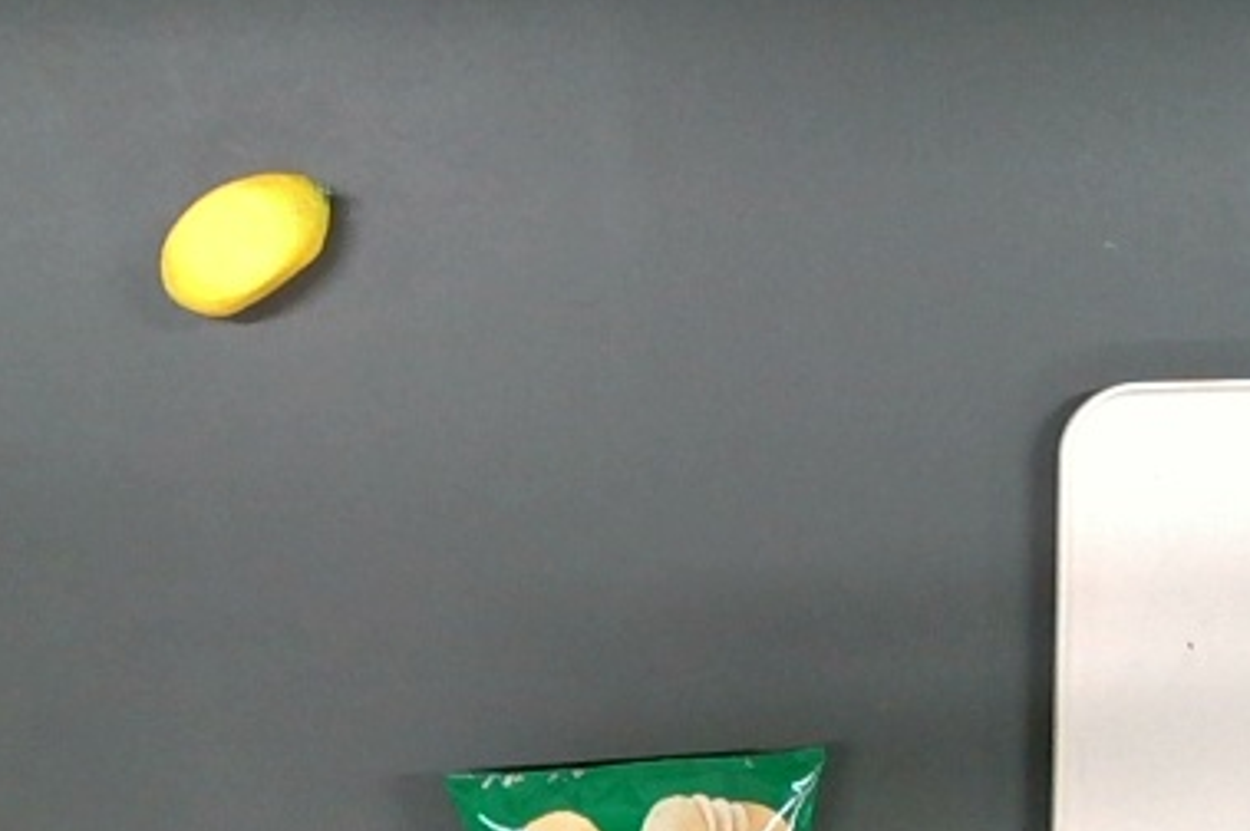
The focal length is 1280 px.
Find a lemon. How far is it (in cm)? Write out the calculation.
Position in the image: (245, 245)
Edges: (165, 293), (322, 189)
Span in the image = √((322 − 165)² + (293 − 189)²) = 188 px
True span ≈ 8.3 cm
Distance = focal length × true span / span in the image = 1280 × 8.3 / 188 = 56.5 cm
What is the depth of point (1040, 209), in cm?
57.0
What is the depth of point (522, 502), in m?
0.60
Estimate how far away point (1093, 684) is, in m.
0.59
